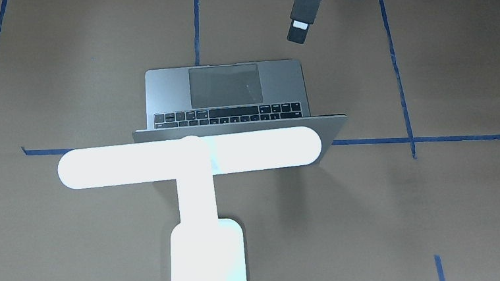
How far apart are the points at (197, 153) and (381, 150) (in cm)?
49.5
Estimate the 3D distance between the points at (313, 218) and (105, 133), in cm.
40.3
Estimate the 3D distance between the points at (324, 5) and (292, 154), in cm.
57.1
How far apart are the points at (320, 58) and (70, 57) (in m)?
0.499
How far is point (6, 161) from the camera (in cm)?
81.0
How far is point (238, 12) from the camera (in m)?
0.962
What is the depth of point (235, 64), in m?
0.902
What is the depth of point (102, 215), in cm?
77.8
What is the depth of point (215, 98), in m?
0.866
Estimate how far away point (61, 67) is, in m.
0.887
